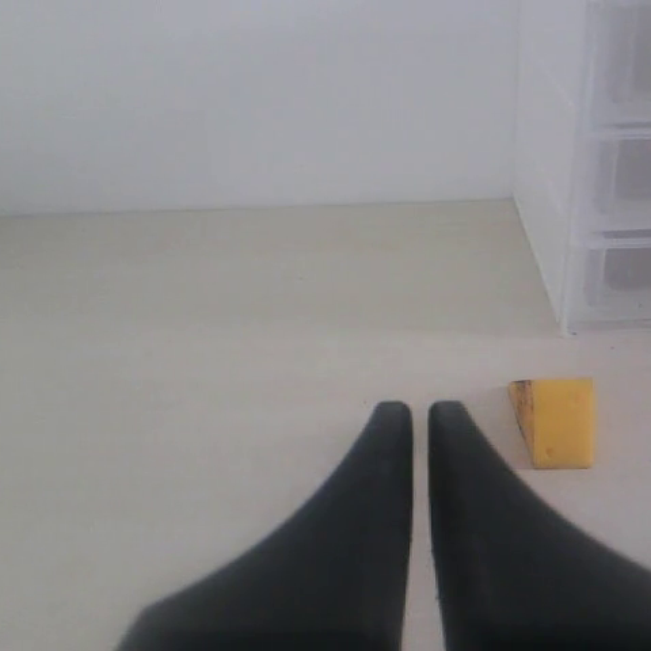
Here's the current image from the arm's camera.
Edge to edge, the yellow sponge spans 4.4 cm.
The scene depth at the yellow sponge is 35.9 cm.
